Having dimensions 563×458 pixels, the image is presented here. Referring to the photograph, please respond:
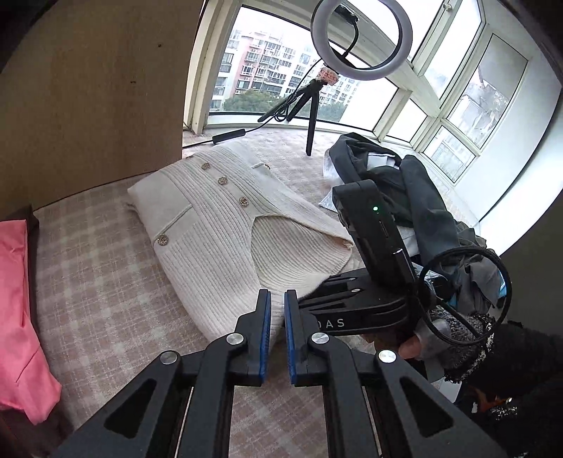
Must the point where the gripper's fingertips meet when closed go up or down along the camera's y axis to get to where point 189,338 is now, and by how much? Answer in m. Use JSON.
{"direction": "down", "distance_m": 0.058}

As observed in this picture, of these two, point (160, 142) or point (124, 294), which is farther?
point (160, 142)

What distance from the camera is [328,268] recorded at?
24.4 centimetres

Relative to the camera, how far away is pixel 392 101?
0.79 meters

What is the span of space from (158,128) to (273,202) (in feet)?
0.69

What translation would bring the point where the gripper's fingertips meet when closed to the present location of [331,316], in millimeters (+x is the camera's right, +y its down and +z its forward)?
(37, 21, 14)

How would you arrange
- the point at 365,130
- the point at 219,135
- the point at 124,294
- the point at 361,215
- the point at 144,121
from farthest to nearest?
the point at 365,130 → the point at 219,135 → the point at 144,121 → the point at 124,294 → the point at 361,215

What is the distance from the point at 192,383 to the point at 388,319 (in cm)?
13.4

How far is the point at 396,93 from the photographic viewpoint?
2.469 feet

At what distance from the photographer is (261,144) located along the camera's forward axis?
1.484 feet

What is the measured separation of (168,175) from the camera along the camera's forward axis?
22.9 cm

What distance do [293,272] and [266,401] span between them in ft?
0.45

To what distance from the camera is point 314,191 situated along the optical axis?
1.301 feet

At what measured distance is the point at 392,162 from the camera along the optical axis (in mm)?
394

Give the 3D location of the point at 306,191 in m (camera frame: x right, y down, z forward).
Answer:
(0.049, -0.085, 0.386)

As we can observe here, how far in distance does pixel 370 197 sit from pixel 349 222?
0.82 inches

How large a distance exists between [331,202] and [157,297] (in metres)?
0.32

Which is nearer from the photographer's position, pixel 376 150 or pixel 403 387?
pixel 403 387

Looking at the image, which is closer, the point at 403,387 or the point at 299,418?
the point at 403,387

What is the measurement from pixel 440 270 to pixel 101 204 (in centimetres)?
49.6

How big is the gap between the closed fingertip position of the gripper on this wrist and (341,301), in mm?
52

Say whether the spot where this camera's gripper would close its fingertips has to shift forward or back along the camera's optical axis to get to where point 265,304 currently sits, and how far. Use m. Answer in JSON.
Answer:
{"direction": "back", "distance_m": 0.026}

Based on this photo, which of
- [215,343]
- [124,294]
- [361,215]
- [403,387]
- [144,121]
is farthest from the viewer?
[144,121]

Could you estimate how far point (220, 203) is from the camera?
0.23 metres

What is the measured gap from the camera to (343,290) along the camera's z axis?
0.17 meters

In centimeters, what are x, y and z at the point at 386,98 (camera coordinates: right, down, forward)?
(51.0, -66.7, 77.9)

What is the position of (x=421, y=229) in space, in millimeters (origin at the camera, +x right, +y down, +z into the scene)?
(227, -15, 294)
